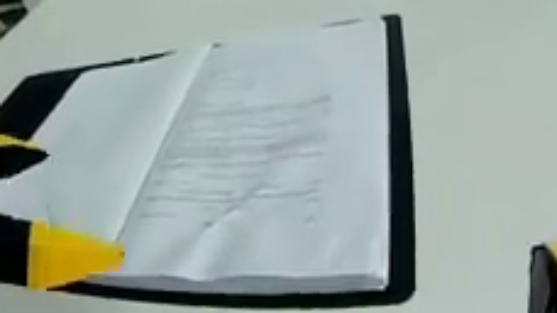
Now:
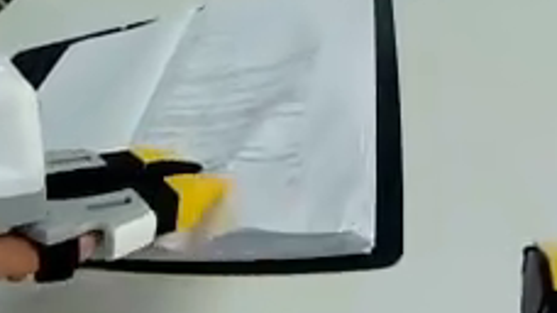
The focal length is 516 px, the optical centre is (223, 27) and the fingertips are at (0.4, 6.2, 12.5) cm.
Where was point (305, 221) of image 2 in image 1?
[323, 257]
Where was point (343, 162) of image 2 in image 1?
[359, 202]
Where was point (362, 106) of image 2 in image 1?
[376, 148]
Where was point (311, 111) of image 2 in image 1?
[329, 152]
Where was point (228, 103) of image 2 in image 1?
[246, 138]
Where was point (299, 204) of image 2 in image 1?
[317, 240]
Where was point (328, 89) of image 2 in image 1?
[345, 131]
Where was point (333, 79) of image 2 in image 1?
[349, 122]
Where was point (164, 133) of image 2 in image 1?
[182, 164]
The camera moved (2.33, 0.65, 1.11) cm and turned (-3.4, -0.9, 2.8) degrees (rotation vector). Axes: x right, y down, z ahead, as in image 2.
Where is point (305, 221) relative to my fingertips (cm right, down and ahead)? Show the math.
Same point in image 1: (323, 257)
Lens distortion: too large to triangulate
Depth by eye ≈ 26.3 cm
Right of the camera ≈ 4.4 cm
Down from the camera ≈ 10.5 cm
Offset = (right, down, depth) - fingertips = (4.4, 10.5, 26.3) - (0.4, 6.2, 12.5) = (4.0, 4.3, 13.8) cm
Is that point where the fingertips would close? no
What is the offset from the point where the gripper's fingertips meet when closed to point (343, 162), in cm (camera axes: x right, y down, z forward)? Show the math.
Same point in image 1: (359, 202)
Lens distortion: too large to triangulate
Depth by eye ≈ 28.8 cm
Right of the camera ≈ 6.9 cm
Down from the camera ≈ 7.9 cm
Offset = (right, down, depth) - fingertips = (6.9, 7.9, 28.8) - (0.4, 6.2, 12.5) = (6.5, 1.7, 16.3) cm
Is that point where the fingertips would close? no
